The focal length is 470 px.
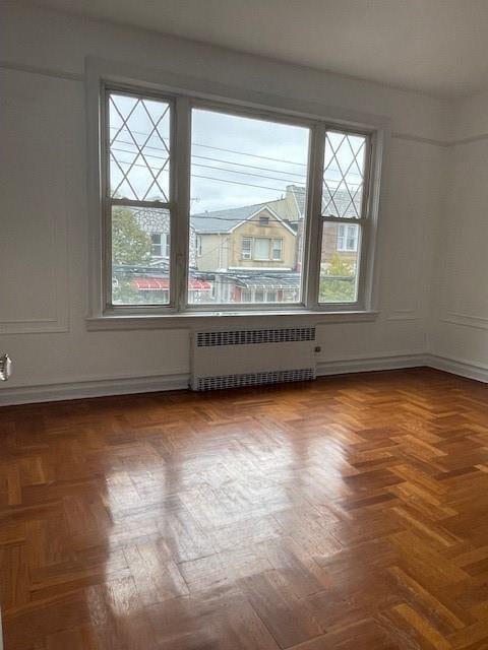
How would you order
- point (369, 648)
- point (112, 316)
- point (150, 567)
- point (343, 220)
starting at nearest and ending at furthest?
point (369, 648) → point (150, 567) → point (112, 316) → point (343, 220)

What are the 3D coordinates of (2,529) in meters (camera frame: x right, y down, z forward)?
(-1.05, 0.89, 2.03)

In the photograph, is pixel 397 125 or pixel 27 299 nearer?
pixel 27 299

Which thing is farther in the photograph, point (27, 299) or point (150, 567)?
point (27, 299)

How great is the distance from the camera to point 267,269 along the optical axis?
452 cm

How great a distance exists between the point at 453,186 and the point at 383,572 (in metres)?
4.50

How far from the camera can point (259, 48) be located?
3.86m

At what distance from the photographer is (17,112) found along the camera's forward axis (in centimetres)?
335

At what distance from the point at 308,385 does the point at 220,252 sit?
4.95ft

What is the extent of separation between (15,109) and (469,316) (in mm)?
4594

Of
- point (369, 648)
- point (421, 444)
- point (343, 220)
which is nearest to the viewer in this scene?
point (369, 648)

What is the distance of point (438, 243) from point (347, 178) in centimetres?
139

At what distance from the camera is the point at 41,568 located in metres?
1.80

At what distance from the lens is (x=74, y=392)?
3807 mm

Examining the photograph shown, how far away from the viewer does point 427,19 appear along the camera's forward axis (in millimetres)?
3338

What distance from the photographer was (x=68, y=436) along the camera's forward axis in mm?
3055

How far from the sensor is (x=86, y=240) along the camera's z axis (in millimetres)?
3676

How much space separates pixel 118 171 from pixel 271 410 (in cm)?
229

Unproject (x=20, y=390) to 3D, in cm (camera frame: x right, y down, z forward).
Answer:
(-173, 51, 362)

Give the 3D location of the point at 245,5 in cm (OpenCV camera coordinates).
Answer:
(1, -219, 320)

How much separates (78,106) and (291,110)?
185 centimetres

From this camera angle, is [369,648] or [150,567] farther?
[150,567]

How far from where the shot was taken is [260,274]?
14.7 feet
